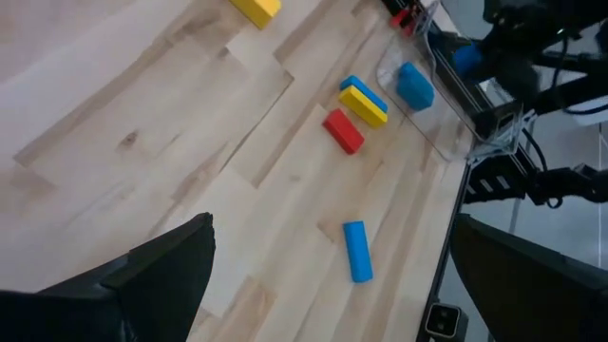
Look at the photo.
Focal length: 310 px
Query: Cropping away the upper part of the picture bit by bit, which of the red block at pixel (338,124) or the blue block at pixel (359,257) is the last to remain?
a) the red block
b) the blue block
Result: b
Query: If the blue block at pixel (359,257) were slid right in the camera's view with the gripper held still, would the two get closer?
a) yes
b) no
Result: b
